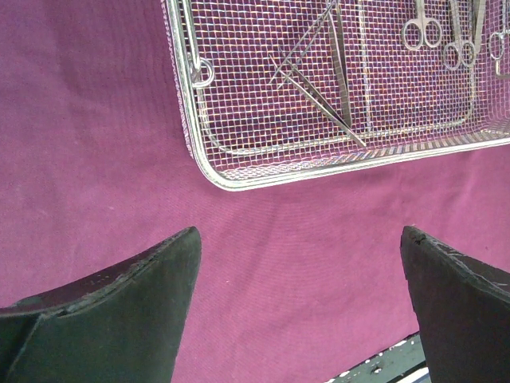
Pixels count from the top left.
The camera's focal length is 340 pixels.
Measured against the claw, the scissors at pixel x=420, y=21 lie right.
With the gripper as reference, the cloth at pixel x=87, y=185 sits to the left.
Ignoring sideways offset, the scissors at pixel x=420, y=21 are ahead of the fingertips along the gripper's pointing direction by 270mm.
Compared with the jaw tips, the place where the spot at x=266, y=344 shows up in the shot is lower.
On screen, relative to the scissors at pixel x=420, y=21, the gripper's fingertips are lower.
